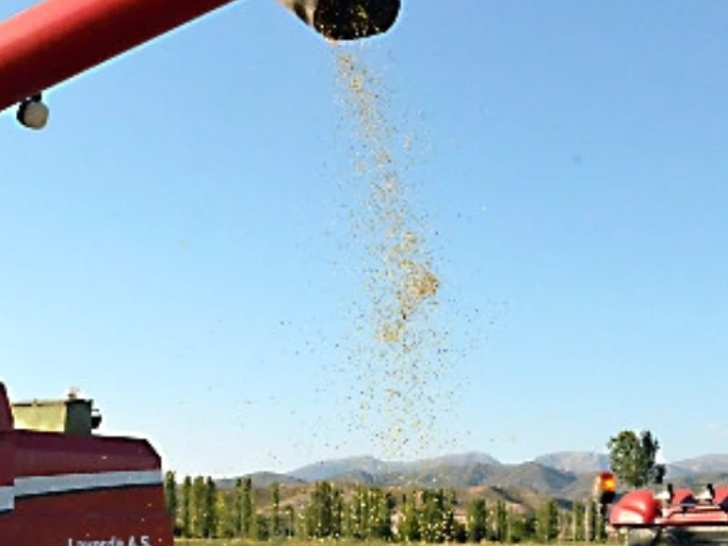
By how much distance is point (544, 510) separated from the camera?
158 ft

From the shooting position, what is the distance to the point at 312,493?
5024 cm

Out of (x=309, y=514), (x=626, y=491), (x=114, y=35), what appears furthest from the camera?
(x=309, y=514)

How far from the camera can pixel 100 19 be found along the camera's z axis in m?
4.29

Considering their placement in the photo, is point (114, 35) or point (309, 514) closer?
point (114, 35)

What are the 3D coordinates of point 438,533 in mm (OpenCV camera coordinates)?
(502, 1761, 8615)

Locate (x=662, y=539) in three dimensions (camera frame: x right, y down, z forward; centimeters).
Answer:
(129, 116, 543)

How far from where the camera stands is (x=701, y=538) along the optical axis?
5256 mm

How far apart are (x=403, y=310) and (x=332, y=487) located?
45.8 m

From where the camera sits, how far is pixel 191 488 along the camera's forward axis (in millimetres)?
48865

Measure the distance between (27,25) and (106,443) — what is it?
275 cm

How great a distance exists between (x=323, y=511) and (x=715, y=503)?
143 feet

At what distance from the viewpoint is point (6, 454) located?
5824 millimetres

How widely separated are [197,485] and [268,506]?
11.2 m

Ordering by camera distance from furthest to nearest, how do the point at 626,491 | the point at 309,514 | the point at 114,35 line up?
the point at 309,514, the point at 626,491, the point at 114,35

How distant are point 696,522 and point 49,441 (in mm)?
3011

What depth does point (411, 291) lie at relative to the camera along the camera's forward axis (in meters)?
4.83

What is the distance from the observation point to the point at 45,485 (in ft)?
19.9

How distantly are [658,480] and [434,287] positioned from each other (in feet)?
6.19

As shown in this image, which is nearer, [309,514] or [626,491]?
[626,491]

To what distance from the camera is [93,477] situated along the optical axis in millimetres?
6412

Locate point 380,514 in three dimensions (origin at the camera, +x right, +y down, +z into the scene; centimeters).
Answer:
(56, 834, 4417)
